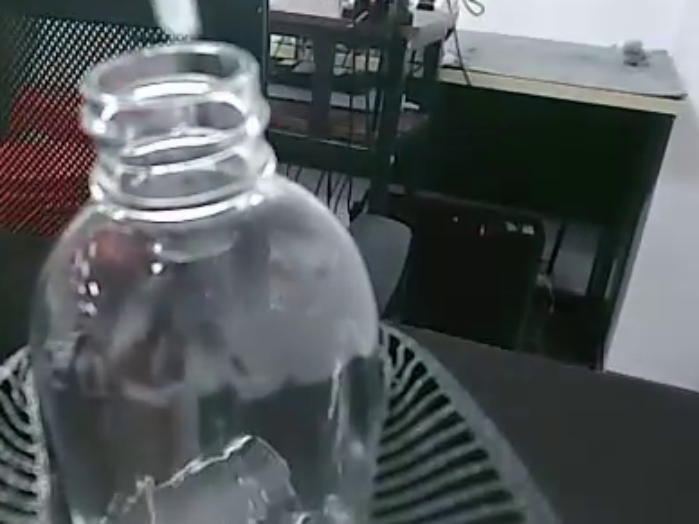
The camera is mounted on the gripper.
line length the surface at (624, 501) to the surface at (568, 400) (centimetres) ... 7.1
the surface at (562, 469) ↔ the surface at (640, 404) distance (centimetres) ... 7.7
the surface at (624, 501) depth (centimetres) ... 36.1
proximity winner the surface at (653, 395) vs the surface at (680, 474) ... surface at (680, 474)
